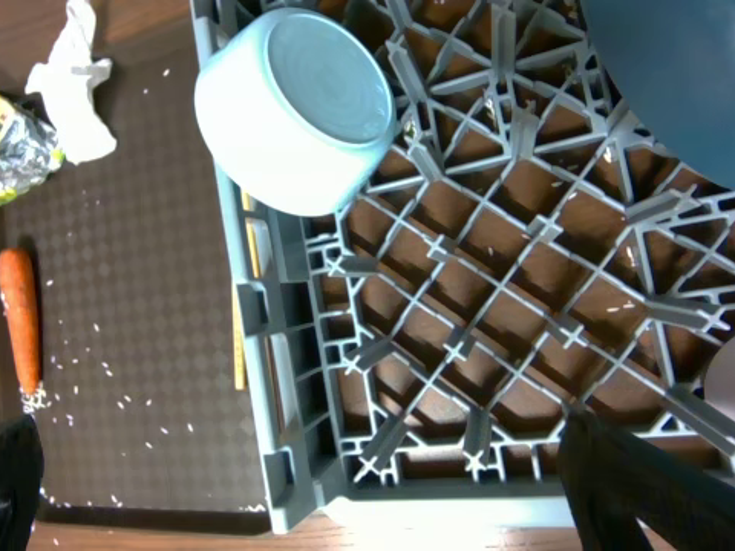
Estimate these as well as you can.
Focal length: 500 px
(1) If something struck the carrot on its left as seen in the photo, would the carrot move toward the edge or the middle of the frame?
Solution: The middle.
(2) Which side edge, right or left, could the carrot reach only after the longer sideways trip?
Solution: Right.
